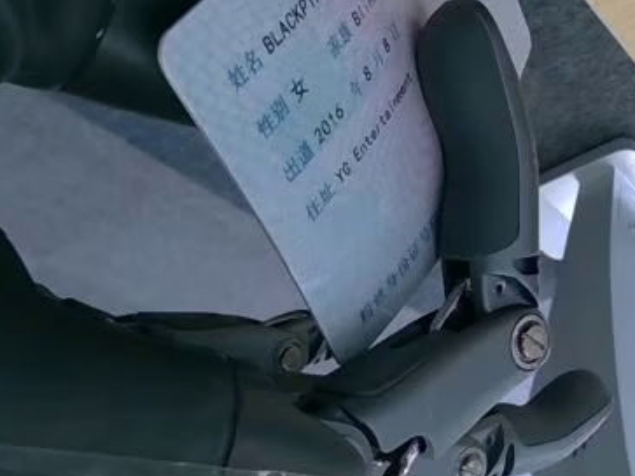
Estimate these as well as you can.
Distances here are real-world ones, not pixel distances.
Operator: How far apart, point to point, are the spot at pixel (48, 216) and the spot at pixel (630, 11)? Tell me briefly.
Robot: ~1.65 meters
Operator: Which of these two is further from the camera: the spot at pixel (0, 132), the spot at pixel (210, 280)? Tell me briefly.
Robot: The spot at pixel (210, 280) is deeper.
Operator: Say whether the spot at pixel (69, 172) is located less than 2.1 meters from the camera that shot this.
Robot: Yes
